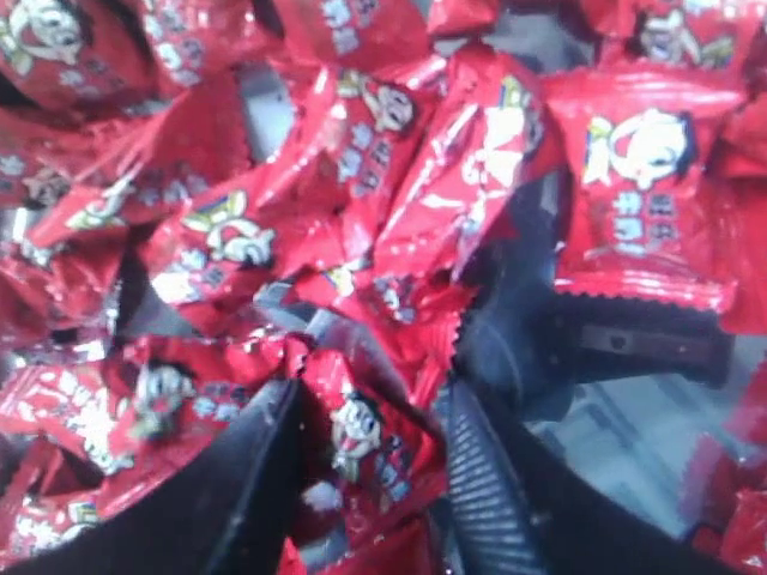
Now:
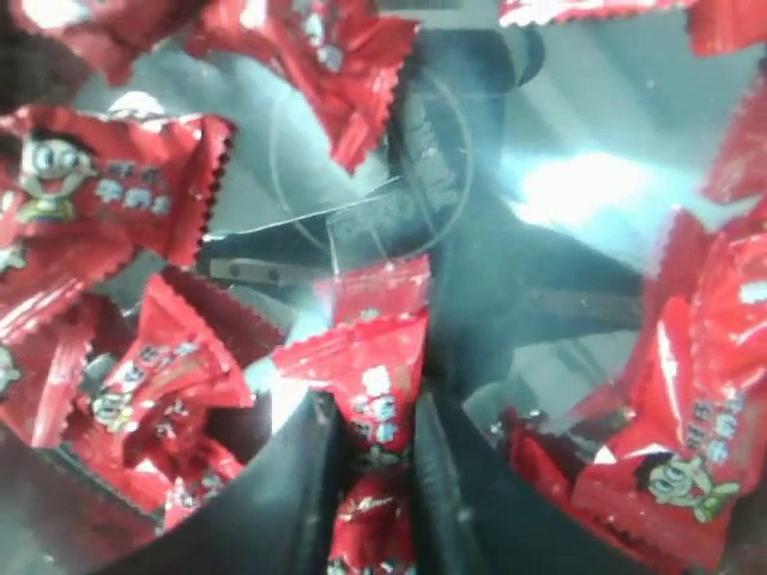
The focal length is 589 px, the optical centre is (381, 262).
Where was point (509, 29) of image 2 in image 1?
[561, 296]
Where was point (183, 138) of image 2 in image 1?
[269, 356]
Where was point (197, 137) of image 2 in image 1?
[280, 354]
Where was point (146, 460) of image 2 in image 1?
out of view
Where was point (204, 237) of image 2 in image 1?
hidden
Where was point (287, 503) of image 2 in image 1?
on the gripper
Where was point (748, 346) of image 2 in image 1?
out of view
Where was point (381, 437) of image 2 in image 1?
out of view
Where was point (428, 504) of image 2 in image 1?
on the gripper
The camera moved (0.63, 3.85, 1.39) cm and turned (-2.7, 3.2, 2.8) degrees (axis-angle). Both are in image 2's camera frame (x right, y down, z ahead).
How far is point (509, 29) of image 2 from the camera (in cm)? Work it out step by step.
Match in image 1: (561, 296)
Lens distortion: small
Corrected for the turn = (561, 296) rotated by (2.7, -3.2, -2.8) degrees = (526, 260)
Parallax in y = 260 - 29 = 231 px
Pixels from centre = 260 - 262 = -2 px
Depth = (focal length * move down - pixels from centre * move ahead) / parallax = (589 * 3.85 - (-2) * 1.39) / 231 = (2267.65 - (-2.78)) / 231 = 2270.43 / 231 = 9.8 cm
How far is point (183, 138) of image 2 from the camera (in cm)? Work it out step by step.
Match in image 1: (269, 356)
Lens distortion: small
Corrected for the turn = (269, 356) rotated by (2.7, -3.2, -2.8) degrees = (239, 335)
Parallax in y = 335 - 138 = 197 px
Pixels from centre = 335 - 262 = 73 px
Depth = (focal length * move down - pixels from centre * move ahead) / parallax = (589 * 3.85 - 73 * 1.39) / 197 = (2267.65 - 101.47) / 197 = 2166.18 / 197 = 11.0 cm
